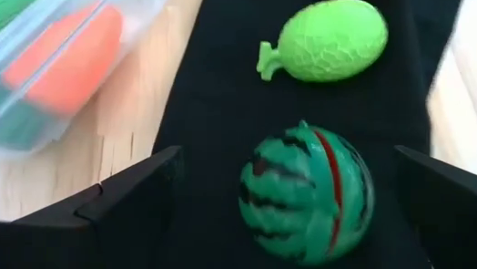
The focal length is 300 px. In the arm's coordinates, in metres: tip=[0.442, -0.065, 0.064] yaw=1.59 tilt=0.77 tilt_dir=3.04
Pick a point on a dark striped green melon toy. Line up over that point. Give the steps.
Dark striped green melon toy: pixel (306, 199)
Spot straight below the gripper: (282, 169)
Error right in the image: about 0.009 m
Error up in the image: about -0.012 m
Image right, in the arm's axes = (cos(yaw), sin(yaw)) = (cos(1.59), sin(1.59)) = (-0.019, 1.000)
Image up, in the arm's axes = (-sin(yaw), cos(yaw)) = (-1.000, -0.019)
Move = error right * image right + error up * image up = 0.009 * (-0.019, 1.000) + (-0.012) * (-1.000, -0.019) = (0.012, 0.009) m
New position = tip + move = (0.442, -0.065) + (0.012, 0.009) = (0.454, -0.056) m
Distance to move = sqrt(0.012^2 + 0.009^2) = 0.015 m
Lined up before moving (within 0.02 m)? 0.015 < 0.02, so yes
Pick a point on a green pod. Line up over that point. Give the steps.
Green pod: pixel (334, 35)
Spot straight below the gripper: (282, 169)
Error right in the image: about 0.034 m
Error up in the image: about 0.078 m
Image right, in the arm's axes = (cos(yaw), sin(yaw)) = (cos(1.59), sin(1.59)) = (-0.019, 1.000)
Image up, in the arm's axes = (-sin(yaw), cos(yaw)) = (-1.000, -0.019)
Move = error right * image right + error up * image up = 0.034 * (-0.019, 1.000) + 0.078 * (-1.000, -0.019) = (-0.079, 0.033) m
New position = tip + move = (0.442, -0.065) + (-0.079, 0.033) = (0.363, -0.032) m
Distance to move = sqrt((-0.079)^2 + 0.033^2) = 0.086 m
Lined up before moving (within 0.02 m)? 0.086 >= 0.02, so no
